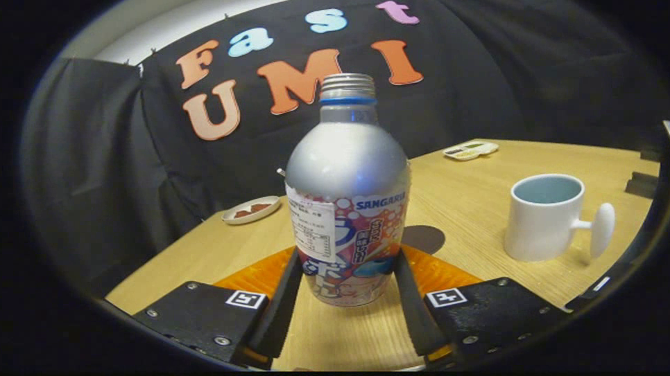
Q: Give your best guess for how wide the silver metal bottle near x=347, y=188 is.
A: Roughly 0.058 m
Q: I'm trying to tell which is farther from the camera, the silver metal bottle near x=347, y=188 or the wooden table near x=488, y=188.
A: The wooden table
